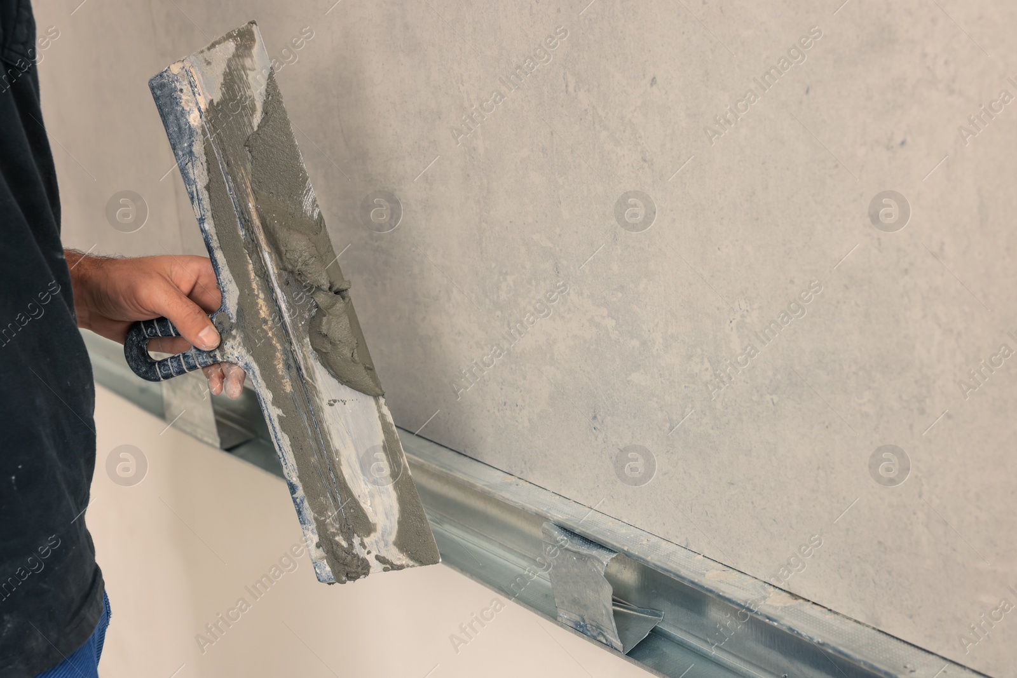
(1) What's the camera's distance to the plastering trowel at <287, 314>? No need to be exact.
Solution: 69cm.
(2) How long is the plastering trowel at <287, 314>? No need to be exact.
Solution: 39cm.
